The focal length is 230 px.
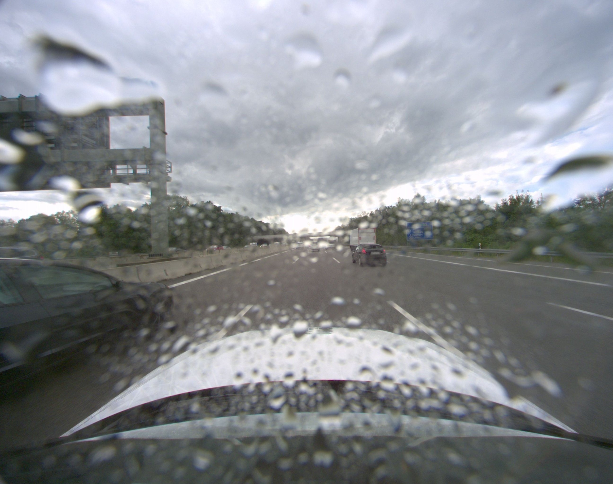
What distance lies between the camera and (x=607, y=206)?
29011 millimetres

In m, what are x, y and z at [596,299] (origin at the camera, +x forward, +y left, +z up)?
(5.86, -7.30, -1.48)

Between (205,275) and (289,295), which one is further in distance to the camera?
(205,275)

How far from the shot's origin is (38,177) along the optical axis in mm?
13906

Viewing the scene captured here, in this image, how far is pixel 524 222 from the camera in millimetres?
29198

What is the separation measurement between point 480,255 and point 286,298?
2286cm

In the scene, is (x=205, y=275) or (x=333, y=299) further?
(x=205, y=275)

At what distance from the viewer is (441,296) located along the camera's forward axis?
6.38 meters

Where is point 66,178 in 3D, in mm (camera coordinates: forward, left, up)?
(13921, 14859, 3701)

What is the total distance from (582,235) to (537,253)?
12381 mm

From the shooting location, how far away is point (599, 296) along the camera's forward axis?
20.0 ft

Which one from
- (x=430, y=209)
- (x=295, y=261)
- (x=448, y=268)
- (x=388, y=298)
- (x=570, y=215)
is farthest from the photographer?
(x=430, y=209)

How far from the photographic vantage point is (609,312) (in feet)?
15.6

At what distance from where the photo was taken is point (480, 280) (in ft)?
29.0

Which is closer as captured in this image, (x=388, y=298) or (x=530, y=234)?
(x=388, y=298)

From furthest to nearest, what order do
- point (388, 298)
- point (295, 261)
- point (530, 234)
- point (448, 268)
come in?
point (530, 234)
point (295, 261)
point (448, 268)
point (388, 298)

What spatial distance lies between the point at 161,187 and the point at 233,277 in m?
7.09

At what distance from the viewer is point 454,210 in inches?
2069

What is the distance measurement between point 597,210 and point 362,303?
113 feet

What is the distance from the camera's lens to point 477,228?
4212 cm

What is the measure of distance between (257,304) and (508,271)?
40.2ft

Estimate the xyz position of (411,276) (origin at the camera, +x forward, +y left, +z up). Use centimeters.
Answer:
(1034, -456, -159)

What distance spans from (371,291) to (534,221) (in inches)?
1423
